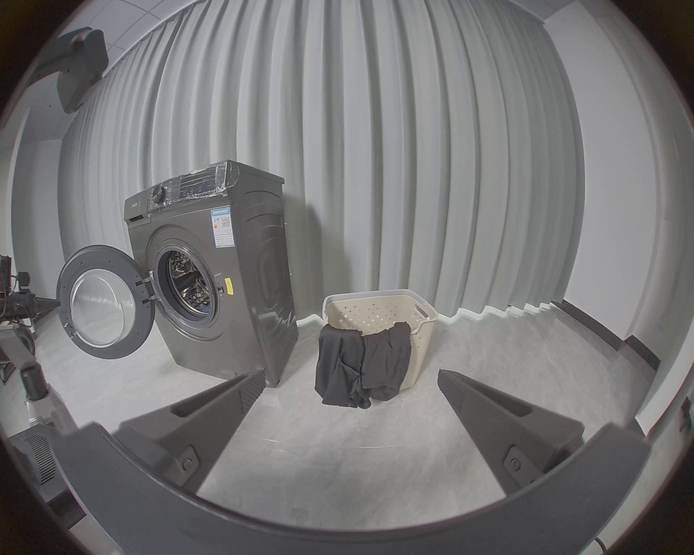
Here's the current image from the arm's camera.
**Taking depth into account, what's the distance between the surface at column 347, row 237 and the surface at column 497, row 338?**
About 1089 millimeters

**Give the depth of the surface at column 347, row 237 relative to the camera.**
About 1049 millimeters

**Camera-wise, the surface at column 223, row 319 or the surface at column 313, row 274, which is closer?**
The surface at column 223, row 319

